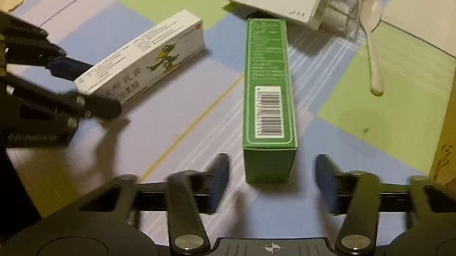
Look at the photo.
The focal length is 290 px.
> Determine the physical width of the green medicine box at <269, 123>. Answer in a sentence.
The span of the green medicine box at <269, 123> from edge to edge is 2.9 centimeters.
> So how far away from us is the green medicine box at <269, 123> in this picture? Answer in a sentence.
The green medicine box at <269, 123> sits 16.2 centimeters from the camera.
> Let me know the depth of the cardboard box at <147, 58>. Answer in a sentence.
Measured from the camera, the cardboard box at <147, 58> is 21.9 centimeters away.
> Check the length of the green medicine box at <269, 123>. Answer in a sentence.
The overall length of the green medicine box at <269, 123> works out to 12.3 centimeters.
